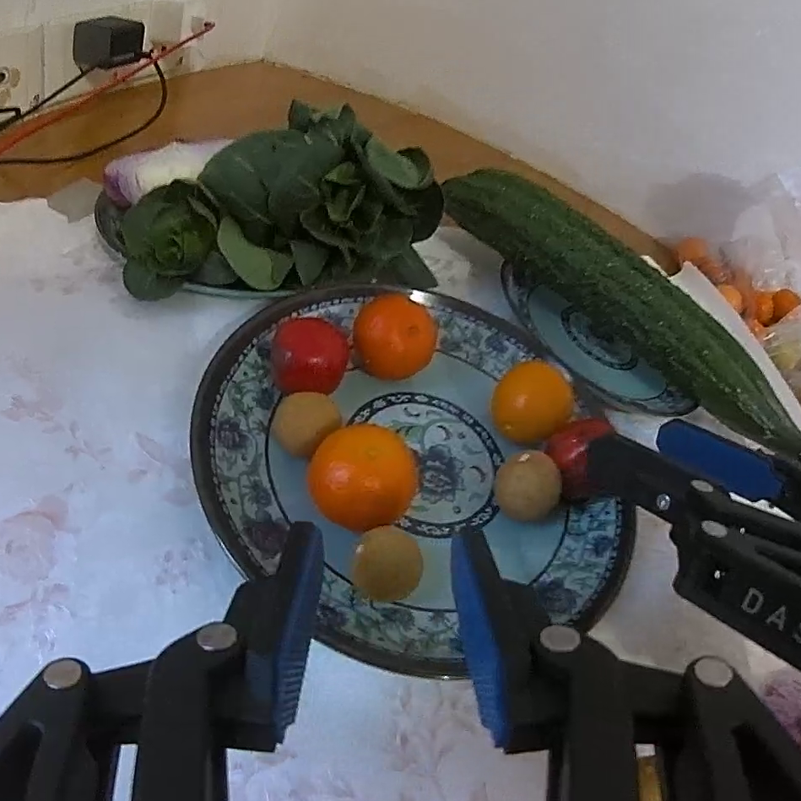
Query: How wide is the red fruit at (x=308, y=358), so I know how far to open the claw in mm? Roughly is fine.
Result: 29
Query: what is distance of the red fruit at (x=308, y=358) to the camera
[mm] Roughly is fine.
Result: 183
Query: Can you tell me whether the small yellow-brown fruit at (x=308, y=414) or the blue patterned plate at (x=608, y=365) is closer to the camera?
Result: small yellow-brown fruit
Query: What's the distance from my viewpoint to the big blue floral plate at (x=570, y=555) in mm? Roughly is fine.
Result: 183
